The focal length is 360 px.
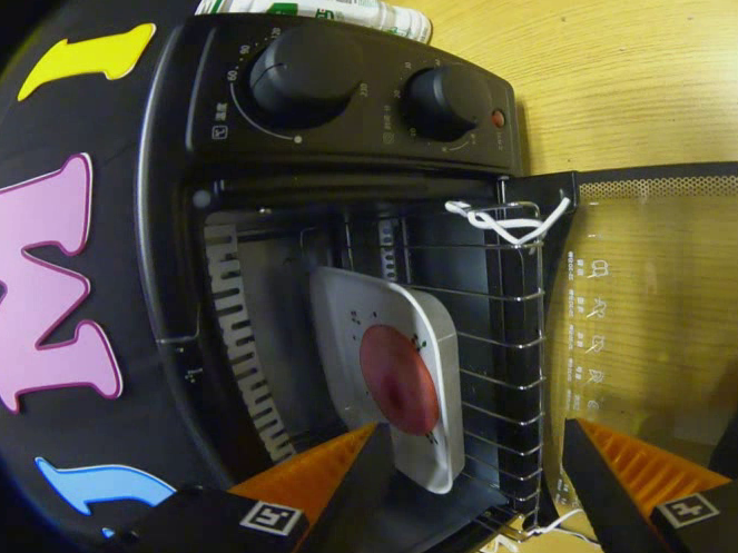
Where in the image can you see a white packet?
(313, 6)

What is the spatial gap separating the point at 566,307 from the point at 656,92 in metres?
0.151

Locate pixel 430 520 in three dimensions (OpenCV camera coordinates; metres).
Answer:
(0.027, 0.198, 0.203)

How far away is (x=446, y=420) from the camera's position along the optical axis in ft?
0.570

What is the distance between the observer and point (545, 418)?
21.1 cm

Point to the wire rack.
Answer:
[504, 355]

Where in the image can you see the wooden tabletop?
(737, 67)

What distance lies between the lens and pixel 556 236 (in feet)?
0.549

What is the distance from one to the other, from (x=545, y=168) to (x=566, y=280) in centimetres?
7.7

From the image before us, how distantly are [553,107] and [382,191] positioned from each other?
129 millimetres

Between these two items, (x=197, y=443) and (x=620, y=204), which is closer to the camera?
(x=197, y=443)

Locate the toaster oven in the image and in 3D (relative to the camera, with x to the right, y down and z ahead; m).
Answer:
(337,234), at (-0.025, -0.037, 0.280)

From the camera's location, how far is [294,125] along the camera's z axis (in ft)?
0.338

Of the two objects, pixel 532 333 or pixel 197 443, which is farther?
pixel 532 333

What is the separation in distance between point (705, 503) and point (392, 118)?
17.0 cm

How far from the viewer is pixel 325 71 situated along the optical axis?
0.306 feet

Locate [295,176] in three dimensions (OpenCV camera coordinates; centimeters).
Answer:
(-2.5, -3.6, 11.3)

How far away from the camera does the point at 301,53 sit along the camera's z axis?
0.088 meters

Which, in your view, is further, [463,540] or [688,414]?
[463,540]

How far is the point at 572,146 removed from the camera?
6.63 inches

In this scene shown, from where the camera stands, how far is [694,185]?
10.3cm

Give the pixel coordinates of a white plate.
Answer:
[393, 366]
